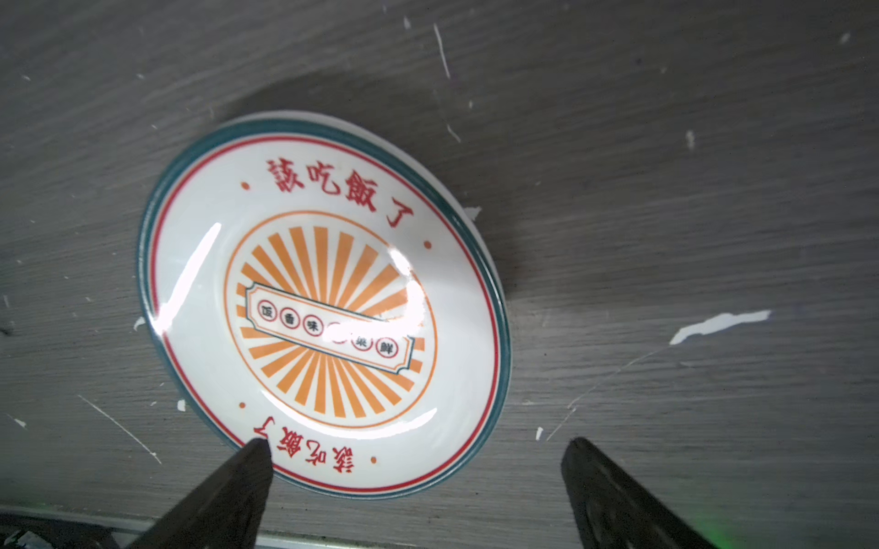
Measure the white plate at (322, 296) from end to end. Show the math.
True size: about 16.9 cm
Opposite edges: (209, 135), (445, 477)
Size in pixels = sqrt((445 - 209)^2 + (477 - 135)^2) = 416 px
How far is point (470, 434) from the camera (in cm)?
13.5
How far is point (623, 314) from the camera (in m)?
0.129
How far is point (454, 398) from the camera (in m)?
0.133
